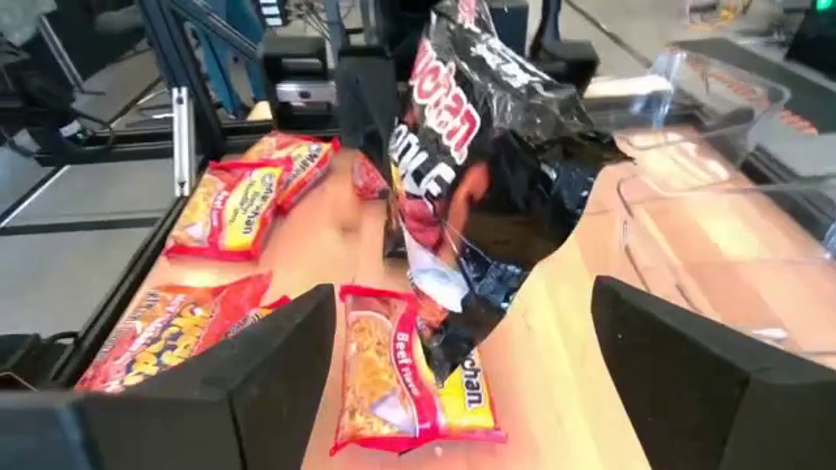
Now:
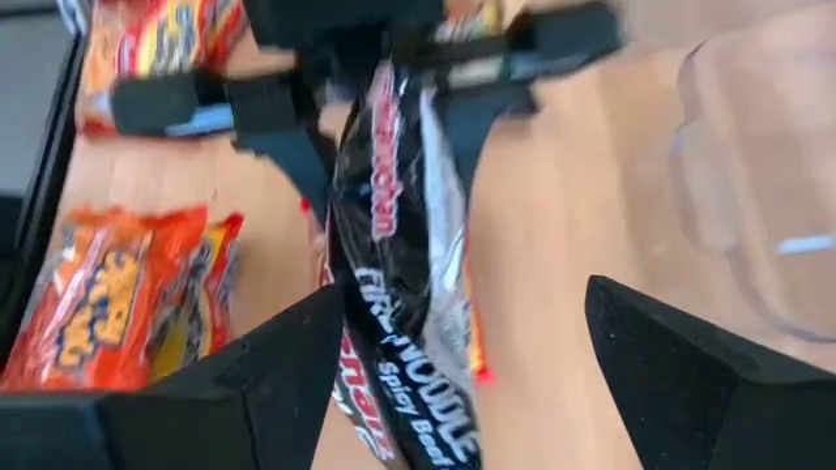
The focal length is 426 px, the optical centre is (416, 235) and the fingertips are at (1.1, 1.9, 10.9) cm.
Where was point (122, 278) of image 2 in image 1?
[194, 322]
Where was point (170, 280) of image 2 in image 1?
[235, 321]
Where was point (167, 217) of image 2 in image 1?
[239, 282]
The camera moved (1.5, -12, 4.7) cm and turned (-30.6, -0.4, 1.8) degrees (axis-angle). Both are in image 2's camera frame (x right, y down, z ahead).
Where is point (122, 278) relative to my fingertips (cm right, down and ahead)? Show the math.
Match in image 1: (194, 322)
Lens distortion: small
Without the rotation = (194, 322) rotated by (30.6, 0.4, -1.8) degrees = (190, 95)
Shift in y = 95 - 278 = -183 px
Pixels from centre = 95 - 235 = -140 px
Depth = (focal length * move down - pixels from centre * move ahead) / shift = (426 * (-12) - (-140) * 4.7) / (-183) = (-5112 - (-658)) / (-183) = -4454 / (-183) = 24.3 cm
Right of the camera: about -17.0 cm
Down from the camera: about 2.5 cm
Offset = (right, down, depth) - fingertips = (-17.0, 2.5, 24.3) - (1.1, 1.9, 10.9) = (-18.1, 0.6, 13.4) cm
Between the fingers? no
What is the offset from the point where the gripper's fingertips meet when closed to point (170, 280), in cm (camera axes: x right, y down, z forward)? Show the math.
Match in image 1: (235, 321)
Lens distortion: small
Without the rotation = (235, 321) rotated by (30.6, 0.4, -1.8) degrees = (232, 93)
Shift in y = 93 - 280 = -187 px
Pixels from centre = 93 - 235 = -142 px
Depth = (focal length * move down - pixels from centre * move ahead) / shift = (426 * (-12) - (-142) * 4.7) / (-187) = (-5112 - (-667.4)) / (-187) = -4444.6 / (-187) = 23.8 cm
Right of the camera = (x - centre x) * depth / focal length = (170 - 416) * 23.8 / 426 = -13.7 cm
Down from the camera = (y - centre y) * depth / focal length = (280 - 235) * 23.8 / 426 = 2.5 cm
Offset = (right, down, depth) - fingertips = (-13.7, 2.5, 23.8) - (1.1, 1.9, 10.9) = (-14.8, 0.6, 12.9) cm
Between the fingers? no
